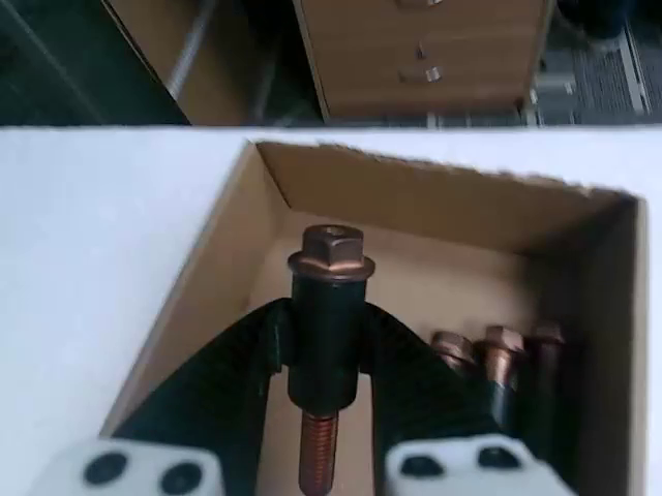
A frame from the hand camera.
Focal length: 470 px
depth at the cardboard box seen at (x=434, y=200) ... 7.8 in
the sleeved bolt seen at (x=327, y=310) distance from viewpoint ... 4.6 in
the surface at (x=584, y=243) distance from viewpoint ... 7.4 in
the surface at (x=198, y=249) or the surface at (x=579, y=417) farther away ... the surface at (x=198, y=249)
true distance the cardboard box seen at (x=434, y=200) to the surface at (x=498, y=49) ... 38.3 in
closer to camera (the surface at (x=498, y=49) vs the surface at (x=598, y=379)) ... the surface at (x=598, y=379)
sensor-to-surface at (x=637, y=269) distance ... 5.8 in
